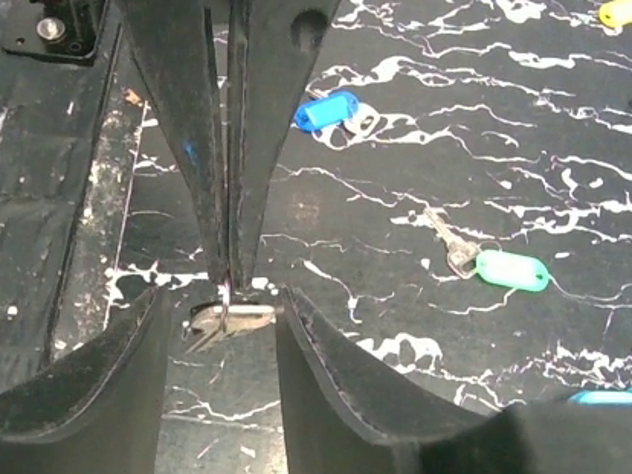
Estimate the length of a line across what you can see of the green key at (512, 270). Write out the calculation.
True size ~ 4.9 cm
Opposite edges: (477, 263), (548, 278)
Size in the image = sqrt((548 - 477)**2 + (278 - 263)**2) = 73 px
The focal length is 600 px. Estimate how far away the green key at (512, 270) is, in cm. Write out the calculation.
Distance = focal length * true size / size in the image = 600 * 4.9 / 73 = 40.3 cm
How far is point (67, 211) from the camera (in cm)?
39.1
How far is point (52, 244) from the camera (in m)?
0.380
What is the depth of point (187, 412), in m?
0.337
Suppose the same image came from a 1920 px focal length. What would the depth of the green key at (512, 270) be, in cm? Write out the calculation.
Distance = focal length * true size / size in the image = 1920 * 4.9 / 73 = 128.9 cm
